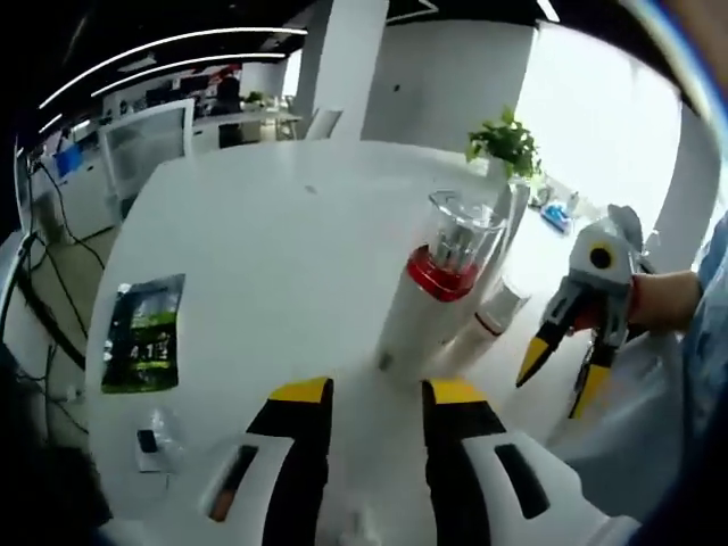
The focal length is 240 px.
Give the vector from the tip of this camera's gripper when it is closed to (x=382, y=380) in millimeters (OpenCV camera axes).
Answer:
(16, 48, 82)

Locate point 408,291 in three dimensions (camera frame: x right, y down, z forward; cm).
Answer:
(2.5, 1.1, 14.5)

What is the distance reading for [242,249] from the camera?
308mm

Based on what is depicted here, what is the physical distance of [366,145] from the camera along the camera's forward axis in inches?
39.86

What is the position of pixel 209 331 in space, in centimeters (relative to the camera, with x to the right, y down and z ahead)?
(-16.2, 6.0, 20.3)

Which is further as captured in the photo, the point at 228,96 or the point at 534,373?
the point at 228,96

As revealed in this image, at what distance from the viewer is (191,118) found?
0.65 metres

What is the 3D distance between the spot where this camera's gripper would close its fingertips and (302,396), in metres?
0.05

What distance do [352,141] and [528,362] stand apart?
113.3 cm

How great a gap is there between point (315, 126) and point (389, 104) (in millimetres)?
2083

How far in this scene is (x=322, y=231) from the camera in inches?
14.79

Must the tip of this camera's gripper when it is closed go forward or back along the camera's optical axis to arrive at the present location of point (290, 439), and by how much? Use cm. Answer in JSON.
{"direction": "back", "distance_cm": 7.0}

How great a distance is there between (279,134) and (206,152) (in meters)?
2.73

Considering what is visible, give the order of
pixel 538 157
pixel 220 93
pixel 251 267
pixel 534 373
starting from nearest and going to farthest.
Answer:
pixel 534 373, pixel 251 267, pixel 538 157, pixel 220 93

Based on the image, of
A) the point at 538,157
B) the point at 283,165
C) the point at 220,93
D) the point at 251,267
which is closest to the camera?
the point at 251,267

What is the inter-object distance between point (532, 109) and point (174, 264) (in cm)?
290.0

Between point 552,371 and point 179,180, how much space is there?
2.913 feet

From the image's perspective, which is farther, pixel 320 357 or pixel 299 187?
pixel 299 187

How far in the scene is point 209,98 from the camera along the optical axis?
2389mm

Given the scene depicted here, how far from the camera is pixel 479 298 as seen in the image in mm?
172

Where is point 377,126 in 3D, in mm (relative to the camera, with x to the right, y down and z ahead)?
(133, -2192, 3154)

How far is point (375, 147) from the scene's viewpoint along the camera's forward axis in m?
1.00

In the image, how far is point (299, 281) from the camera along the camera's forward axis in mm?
283

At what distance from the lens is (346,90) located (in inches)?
89.43

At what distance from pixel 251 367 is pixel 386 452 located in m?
0.14

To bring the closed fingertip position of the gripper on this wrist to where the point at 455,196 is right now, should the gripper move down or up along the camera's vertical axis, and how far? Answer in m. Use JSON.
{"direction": "up", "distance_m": 0.093}

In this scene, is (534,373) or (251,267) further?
(251,267)
